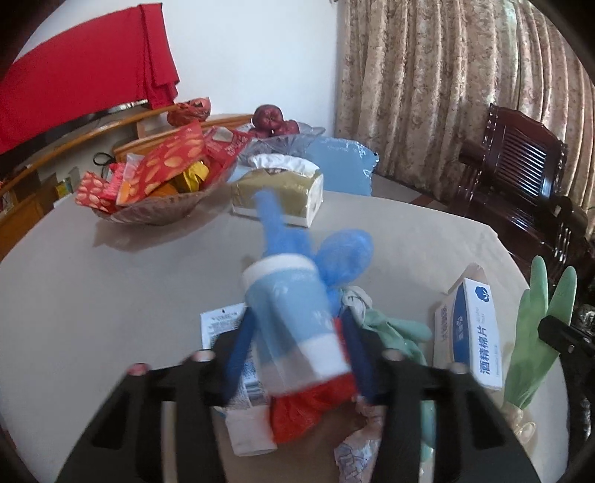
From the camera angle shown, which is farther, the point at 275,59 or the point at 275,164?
the point at 275,59

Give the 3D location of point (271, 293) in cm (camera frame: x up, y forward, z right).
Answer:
(-1.9, 10.6, -1.3)

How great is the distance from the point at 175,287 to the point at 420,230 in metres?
0.338

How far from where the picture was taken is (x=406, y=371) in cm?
6.4

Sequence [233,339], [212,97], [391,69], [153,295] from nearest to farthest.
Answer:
[233,339]
[153,295]
[212,97]
[391,69]

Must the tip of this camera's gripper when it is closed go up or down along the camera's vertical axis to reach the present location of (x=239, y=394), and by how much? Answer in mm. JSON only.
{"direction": "down", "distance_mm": 61}

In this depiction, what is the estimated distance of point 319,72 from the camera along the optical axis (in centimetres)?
169.5

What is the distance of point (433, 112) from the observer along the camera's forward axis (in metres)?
1.321

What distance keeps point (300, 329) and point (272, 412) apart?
0.222 ft

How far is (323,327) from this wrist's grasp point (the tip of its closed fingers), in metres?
0.034

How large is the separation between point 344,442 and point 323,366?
84 mm

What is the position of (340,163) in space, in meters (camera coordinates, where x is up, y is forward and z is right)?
(0.240, 0.572, 0.115)

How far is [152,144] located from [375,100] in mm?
1802

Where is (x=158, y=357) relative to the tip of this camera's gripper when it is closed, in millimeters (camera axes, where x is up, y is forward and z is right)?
(-54, 22, -118)

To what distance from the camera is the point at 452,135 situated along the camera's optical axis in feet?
4.271

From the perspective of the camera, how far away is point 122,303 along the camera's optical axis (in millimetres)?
191

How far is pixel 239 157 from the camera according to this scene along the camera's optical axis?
0.327 meters

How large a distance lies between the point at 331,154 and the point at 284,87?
1484mm

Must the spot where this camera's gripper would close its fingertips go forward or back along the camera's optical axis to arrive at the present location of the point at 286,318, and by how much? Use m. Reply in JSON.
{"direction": "back", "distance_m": 0.031}

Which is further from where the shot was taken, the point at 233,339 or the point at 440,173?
the point at 440,173

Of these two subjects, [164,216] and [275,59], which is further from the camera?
[275,59]

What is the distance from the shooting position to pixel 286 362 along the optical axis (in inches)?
3.71

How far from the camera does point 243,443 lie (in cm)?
9.4

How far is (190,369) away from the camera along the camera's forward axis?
6.5 cm

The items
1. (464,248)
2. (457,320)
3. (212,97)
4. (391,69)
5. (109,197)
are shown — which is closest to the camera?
(457,320)

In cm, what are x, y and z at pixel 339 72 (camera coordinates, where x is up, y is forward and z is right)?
(187.6, 179.7, 43.2)

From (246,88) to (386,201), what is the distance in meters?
1.636
